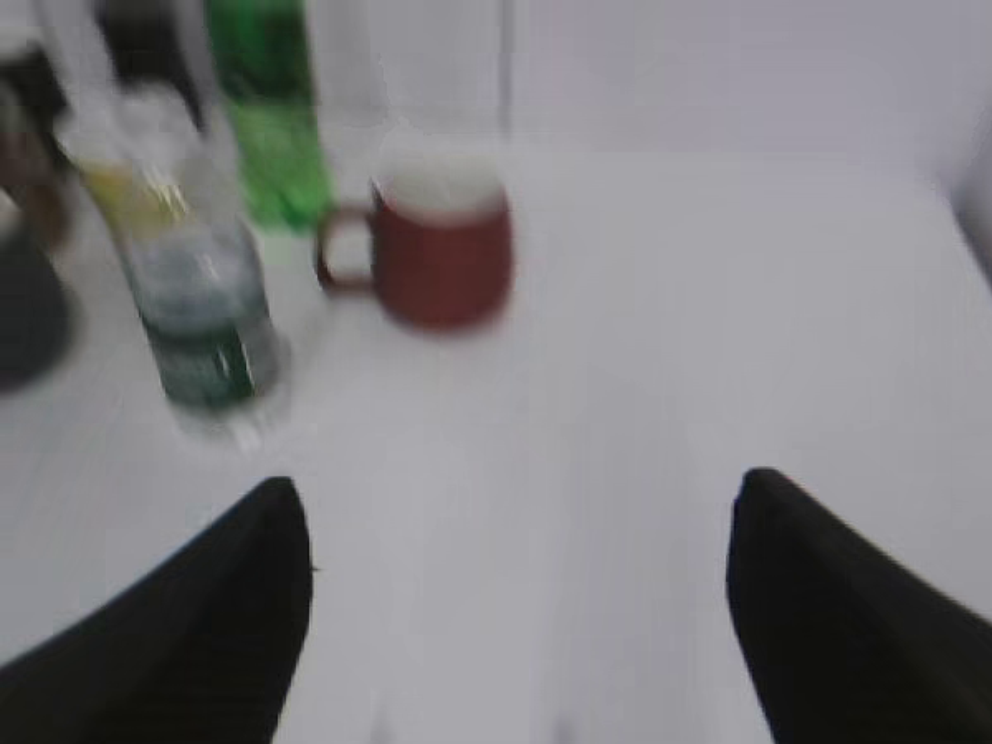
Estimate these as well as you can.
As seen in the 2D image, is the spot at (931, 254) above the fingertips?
yes
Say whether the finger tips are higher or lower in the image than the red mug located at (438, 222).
lower
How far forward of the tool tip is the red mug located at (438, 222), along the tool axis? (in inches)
about 12.6 inches
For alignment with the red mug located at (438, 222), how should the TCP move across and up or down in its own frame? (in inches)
left: 1.5 inches / down: 1.3 inches
